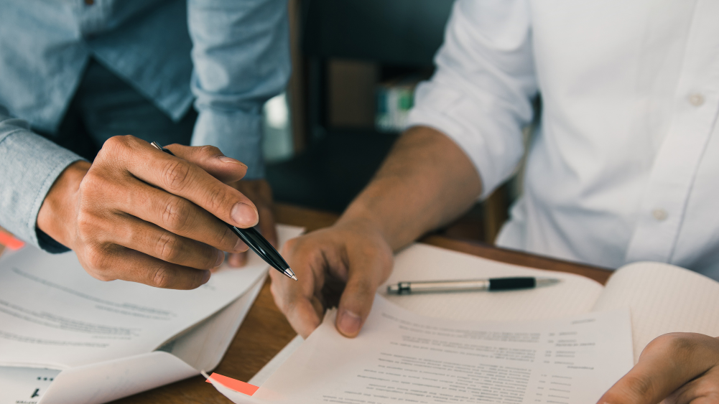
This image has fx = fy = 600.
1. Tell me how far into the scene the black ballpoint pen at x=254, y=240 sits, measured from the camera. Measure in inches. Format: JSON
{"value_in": 14.3}
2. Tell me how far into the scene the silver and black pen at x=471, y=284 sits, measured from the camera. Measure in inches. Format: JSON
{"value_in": 17.5}
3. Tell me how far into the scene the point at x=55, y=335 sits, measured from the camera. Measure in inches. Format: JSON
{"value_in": 16.0}
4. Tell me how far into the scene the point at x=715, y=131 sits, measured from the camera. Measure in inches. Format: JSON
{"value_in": 18.0}
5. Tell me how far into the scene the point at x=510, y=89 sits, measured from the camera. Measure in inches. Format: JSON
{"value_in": 23.5}
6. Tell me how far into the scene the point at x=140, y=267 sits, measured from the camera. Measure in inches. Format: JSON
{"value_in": 14.7}
